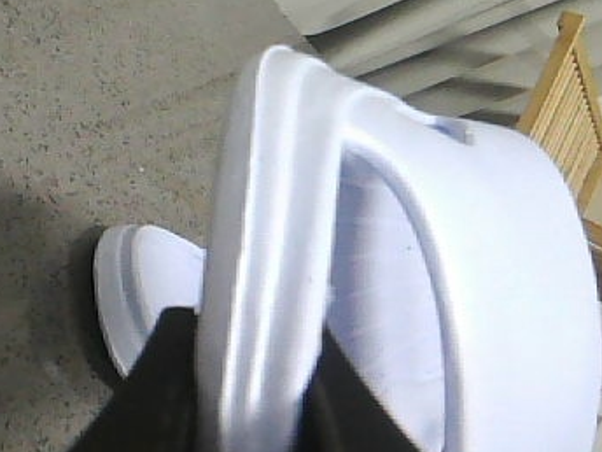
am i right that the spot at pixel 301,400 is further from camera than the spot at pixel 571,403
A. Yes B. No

B. No

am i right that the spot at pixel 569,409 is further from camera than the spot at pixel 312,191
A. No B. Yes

B. Yes

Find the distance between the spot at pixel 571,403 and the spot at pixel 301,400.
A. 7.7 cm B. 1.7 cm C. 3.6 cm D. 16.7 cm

A. 7.7 cm

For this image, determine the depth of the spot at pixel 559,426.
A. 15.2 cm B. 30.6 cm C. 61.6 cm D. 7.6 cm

A. 15.2 cm

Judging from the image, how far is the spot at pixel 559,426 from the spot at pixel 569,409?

0.4 cm

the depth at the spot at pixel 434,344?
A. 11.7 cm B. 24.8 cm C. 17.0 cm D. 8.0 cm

C. 17.0 cm

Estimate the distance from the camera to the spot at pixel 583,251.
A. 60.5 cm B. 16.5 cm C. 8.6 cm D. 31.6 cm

B. 16.5 cm

